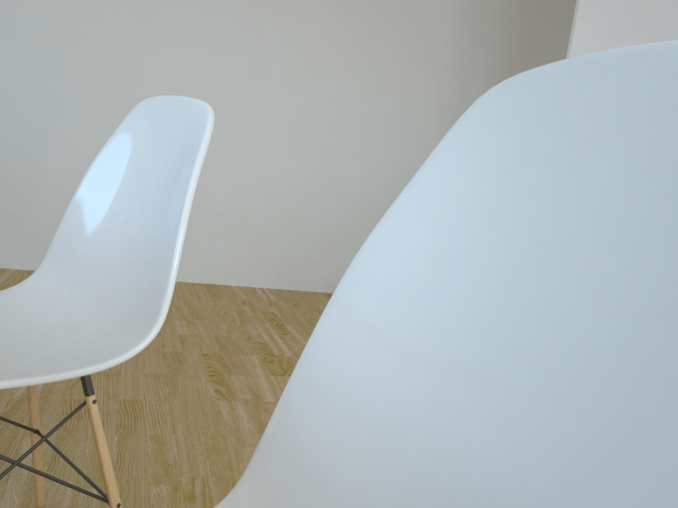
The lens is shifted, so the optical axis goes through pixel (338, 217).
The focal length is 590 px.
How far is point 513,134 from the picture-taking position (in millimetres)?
385

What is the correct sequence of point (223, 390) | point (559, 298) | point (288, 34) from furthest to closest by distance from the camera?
1. point (288, 34)
2. point (223, 390)
3. point (559, 298)

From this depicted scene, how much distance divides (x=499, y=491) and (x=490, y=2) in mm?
4094

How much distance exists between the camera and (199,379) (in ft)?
6.81

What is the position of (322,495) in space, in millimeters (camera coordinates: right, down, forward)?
(-12, 201, 422)

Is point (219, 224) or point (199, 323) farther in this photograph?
point (219, 224)

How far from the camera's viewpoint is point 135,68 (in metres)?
3.27

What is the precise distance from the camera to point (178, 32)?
10.9 ft

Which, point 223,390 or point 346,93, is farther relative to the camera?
point 346,93

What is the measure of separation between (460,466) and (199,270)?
334 cm

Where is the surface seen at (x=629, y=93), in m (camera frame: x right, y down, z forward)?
(0.15, -0.06, 0.30)

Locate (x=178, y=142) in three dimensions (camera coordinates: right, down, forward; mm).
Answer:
(-293, -136, 1068)

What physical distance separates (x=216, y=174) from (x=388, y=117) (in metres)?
1.17

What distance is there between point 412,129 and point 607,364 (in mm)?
3696

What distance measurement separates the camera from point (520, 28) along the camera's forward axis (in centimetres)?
405

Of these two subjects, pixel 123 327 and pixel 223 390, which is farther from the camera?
pixel 223 390

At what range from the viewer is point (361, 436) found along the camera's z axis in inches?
16.2

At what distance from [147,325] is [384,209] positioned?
119 inches

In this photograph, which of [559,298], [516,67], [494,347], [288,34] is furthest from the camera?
[516,67]

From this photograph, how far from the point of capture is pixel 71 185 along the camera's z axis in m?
3.24

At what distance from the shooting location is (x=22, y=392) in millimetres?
1768

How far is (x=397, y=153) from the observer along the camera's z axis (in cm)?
387

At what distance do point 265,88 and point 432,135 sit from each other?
3.83ft
